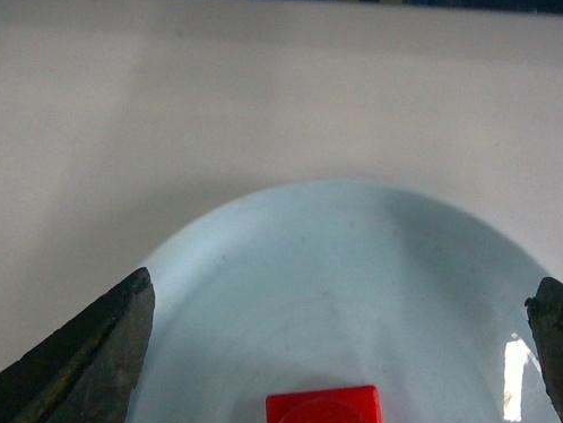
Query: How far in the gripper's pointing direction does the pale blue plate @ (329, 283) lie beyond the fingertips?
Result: 5.5 cm
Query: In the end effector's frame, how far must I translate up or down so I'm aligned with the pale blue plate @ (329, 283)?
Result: 5.0 cm down
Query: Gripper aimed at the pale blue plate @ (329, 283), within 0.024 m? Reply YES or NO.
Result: NO
